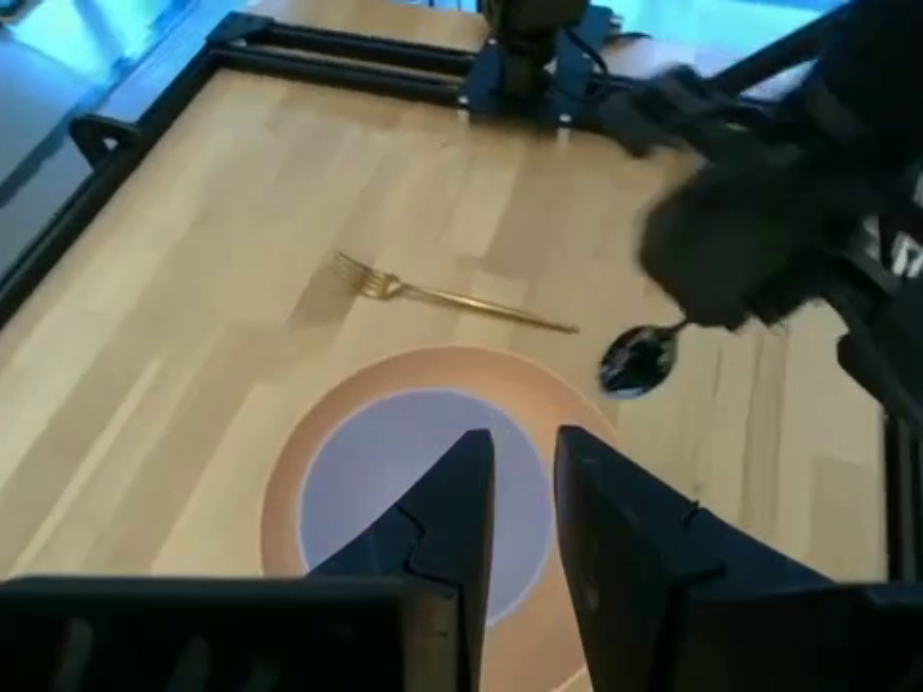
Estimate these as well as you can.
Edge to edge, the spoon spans 4 centimeters.
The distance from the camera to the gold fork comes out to 55 centimeters.
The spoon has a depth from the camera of 34 centimeters.
